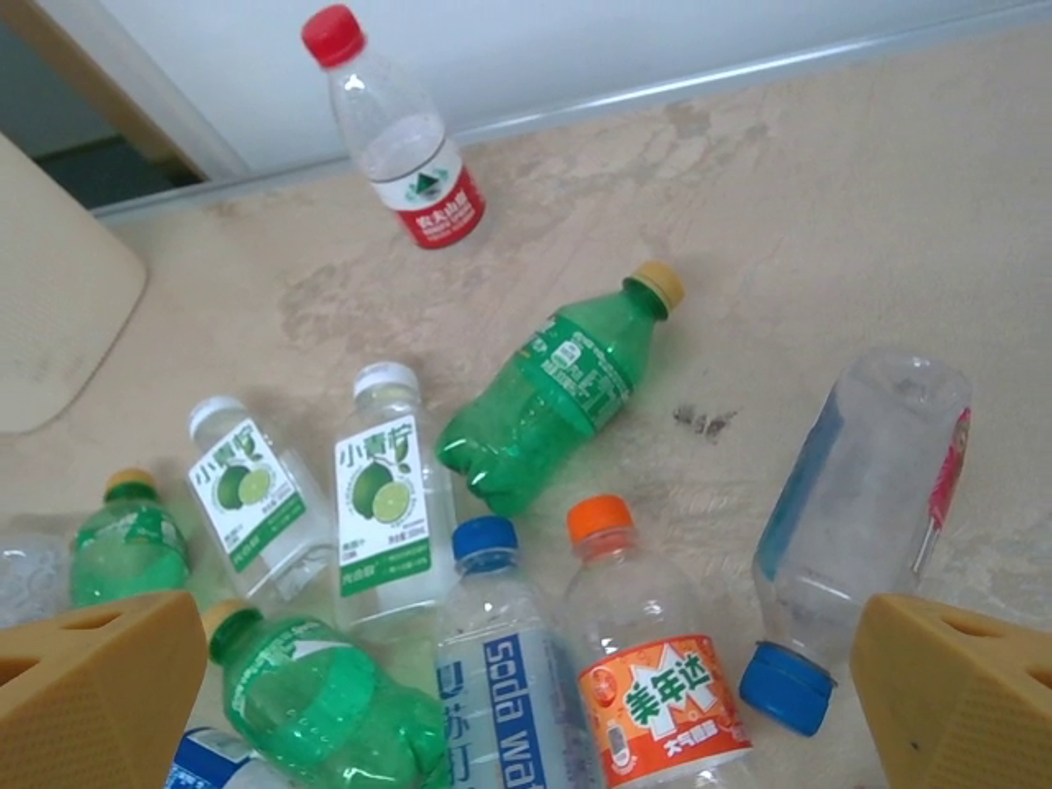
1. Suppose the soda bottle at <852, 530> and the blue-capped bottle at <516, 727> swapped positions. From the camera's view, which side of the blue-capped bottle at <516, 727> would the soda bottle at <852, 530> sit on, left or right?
left
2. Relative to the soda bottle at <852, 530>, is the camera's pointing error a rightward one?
no
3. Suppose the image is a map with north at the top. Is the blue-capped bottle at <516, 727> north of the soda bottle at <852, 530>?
no
